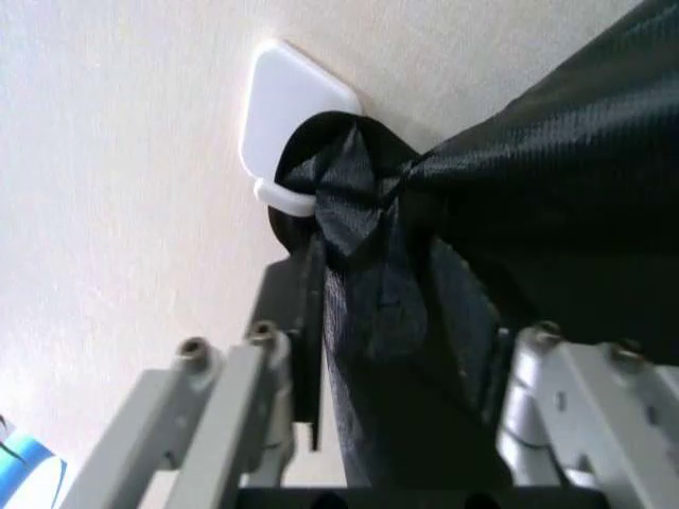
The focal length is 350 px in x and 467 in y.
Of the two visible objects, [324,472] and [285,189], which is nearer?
[285,189]

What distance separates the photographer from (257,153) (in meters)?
0.160

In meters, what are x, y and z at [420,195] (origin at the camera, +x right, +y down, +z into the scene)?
(0.031, -0.017, 0.126)

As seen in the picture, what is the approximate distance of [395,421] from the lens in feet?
0.498

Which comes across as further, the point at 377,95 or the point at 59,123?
the point at 59,123

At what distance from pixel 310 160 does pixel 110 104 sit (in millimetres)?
124

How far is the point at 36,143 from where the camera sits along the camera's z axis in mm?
211

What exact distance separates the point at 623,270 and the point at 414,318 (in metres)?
0.076

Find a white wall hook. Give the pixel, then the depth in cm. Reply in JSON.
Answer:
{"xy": [288, 117], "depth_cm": 14.9}

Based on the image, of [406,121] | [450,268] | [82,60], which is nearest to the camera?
[450,268]

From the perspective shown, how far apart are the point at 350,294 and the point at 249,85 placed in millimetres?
82

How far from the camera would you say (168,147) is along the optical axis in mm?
179

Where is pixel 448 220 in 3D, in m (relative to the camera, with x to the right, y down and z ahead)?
(0.041, -0.010, 0.128)

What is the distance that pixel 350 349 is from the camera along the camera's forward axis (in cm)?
14.2

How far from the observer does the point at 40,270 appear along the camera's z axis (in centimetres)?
26.9

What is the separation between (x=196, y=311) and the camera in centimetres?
22.7

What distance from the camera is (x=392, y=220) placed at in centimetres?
12.8

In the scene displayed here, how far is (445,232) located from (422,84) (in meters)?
0.044
